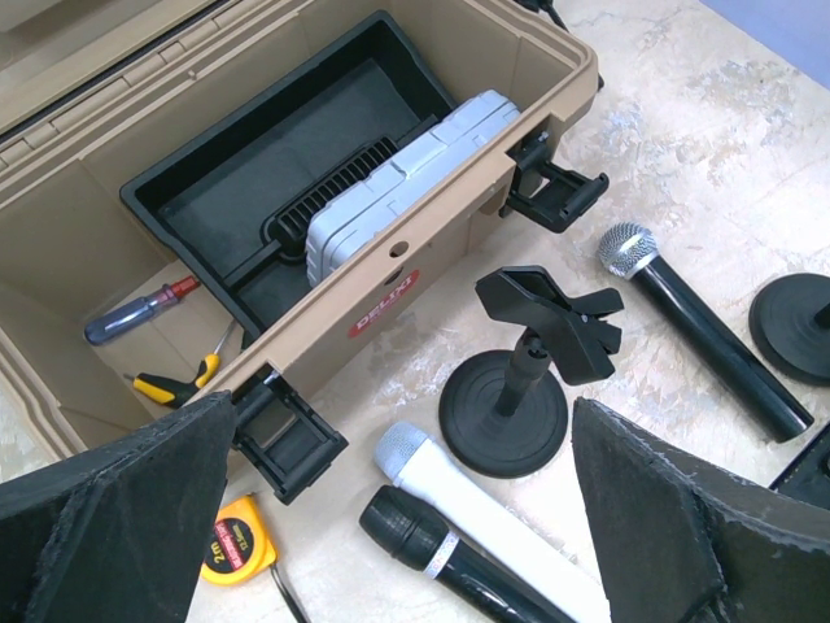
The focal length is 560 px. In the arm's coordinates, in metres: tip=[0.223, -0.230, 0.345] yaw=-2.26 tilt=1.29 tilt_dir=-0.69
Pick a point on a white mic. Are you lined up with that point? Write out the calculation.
White mic: pixel (419, 467)
Going straight down, the gripper lands at: (428, 518)
Gap right in the image ≈ -0.007 m
Gap up in the image ≈ 0.037 m
Image right, in the arm's axes = (cos(yaw), sin(yaw)) = (cos(-2.26), sin(-2.26)) = (-0.636, -0.772)
Image up, in the arm's axes = (-sin(yaw), cos(yaw)) = (0.772, -0.636)
Move = gap right * image right + gap up * image up = -0.007 * (-0.636, -0.772) + 0.037 * (0.772, -0.636) = (0.033, -0.018) m
Goal = tip + move = (0.223, -0.230) + (0.033, -0.018) = (0.256, -0.248) m
Length of the move = sqrt(0.033^2 + (-0.018)^2) = 0.038 m
Lined up (within 0.02 m)? 0.038 >= 0.02, so no
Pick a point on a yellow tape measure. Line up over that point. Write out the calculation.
Yellow tape measure: pixel (240, 557)
Going straight down, the gripper lands at: (428, 518)
Gap right in the image ≈ -0.142 m
Gap up in the image ≈ -0.025 m
Image right, in the arm's axes = (cos(yaw), sin(yaw)) = (cos(-2.26), sin(-2.26)) = (-0.636, -0.772)
Image up, in the arm's axes = (-sin(yaw), cos(yaw)) = (0.772, -0.636)
Move = gap right * image right + gap up * image up = -0.142 * (-0.636, -0.772) + (-0.025) * (0.772, -0.636) = (0.071, 0.126) m
Goal = tip + move = (0.223, -0.230) + (0.071, 0.126) = (0.294, -0.104) m
Length of the move = sqrt(0.071^2 + 0.126^2) = 0.145 m
Lined up to begin with (within 0.02 m)? 0.145 >= 0.02, so no
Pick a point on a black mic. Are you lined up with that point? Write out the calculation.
Black mic: pixel (629, 256)
Going straight down, the gripper lands at: (428, 518)
Gap right in the image ≈ 0.182 m
Gap up in the image ≈ 0.223 m
Image right, in the arm's axes = (cos(yaw), sin(yaw)) = (cos(-2.26), sin(-2.26)) = (-0.636, -0.772)
Image up, in the arm's axes = (-sin(yaw), cos(yaw)) = (0.772, -0.636)
Move = gap right * image right + gap up * image up = 0.182 * (-0.636, -0.772) + 0.223 * (0.772, -0.636) = (0.056, -0.282) m
Goal = tip + move = (0.223, -0.230) + (0.056, -0.282) = (0.279, -0.512) m
Length of the move = sqrt(0.056^2 + (-0.282)^2) = 0.288 m
Lined up (within 0.02 m)? 0.288 >= 0.02, so no
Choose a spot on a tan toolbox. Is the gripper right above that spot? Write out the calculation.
Tan toolbox: pixel (30, 113)
Going straight down, the gripper lands at: (428, 518)
Gap right in the image ≈ -0.266 m
Gap up in the image ≈ 0.244 m
Image right, in the arm's axes = (cos(yaw), sin(yaw)) = (cos(-2.26), sin(-2.26)) = (-0.636, -0.772)
Image up, in the arm's axes = (-sin(yaw), cos(yaw)) = (0.772, -0.636)
Move = gap right * image right + gap up * image up = -0.266 * (-0.636, -0.772) + 0.244 * (0.772, -0.636) = (0.358, 0.050) m
Goal = tip + move = (0.223, -0.230) + (0.358, 0.050) = (0.581, -0.180) m
Length of the move = sqrt(0.358^2 + 0.050^2) = 0.361 m
Lined up (within 0.02 m)? 0.361 >= 0.02, so no
